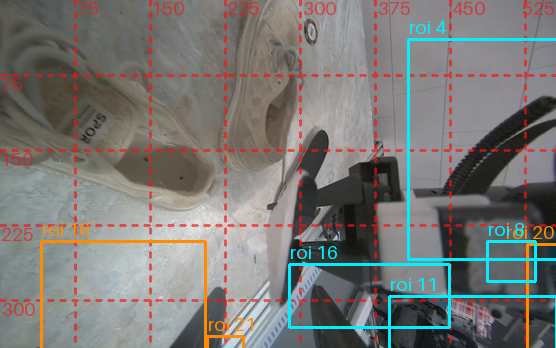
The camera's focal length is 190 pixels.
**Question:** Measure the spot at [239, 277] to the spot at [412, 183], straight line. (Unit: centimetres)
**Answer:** 69.4

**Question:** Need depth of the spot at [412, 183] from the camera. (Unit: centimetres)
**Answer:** 70.0

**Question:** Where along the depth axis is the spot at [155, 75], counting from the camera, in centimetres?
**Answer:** 21.6

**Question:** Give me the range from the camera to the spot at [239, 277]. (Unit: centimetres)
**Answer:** 32.8

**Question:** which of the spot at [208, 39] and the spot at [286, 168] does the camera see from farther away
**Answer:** spot at [286, 168]

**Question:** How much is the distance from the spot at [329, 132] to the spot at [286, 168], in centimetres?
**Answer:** 16.9

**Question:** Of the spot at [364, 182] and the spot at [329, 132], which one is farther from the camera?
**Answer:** spot at [329, 132]

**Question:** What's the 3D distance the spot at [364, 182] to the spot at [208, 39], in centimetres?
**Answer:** 25.0

